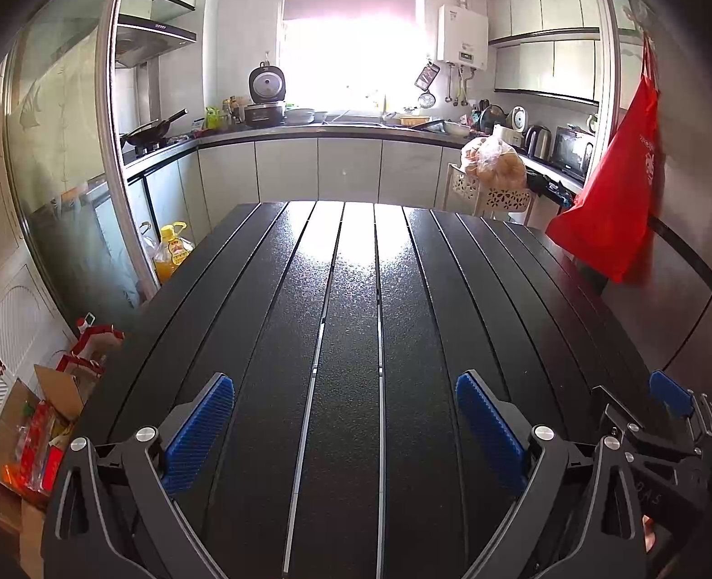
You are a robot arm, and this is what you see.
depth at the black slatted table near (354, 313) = 12 in
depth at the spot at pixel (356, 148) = 62 in
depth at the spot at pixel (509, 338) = 11 in
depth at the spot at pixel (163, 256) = 32 in
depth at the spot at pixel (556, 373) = 9 in
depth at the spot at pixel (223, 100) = 64 in
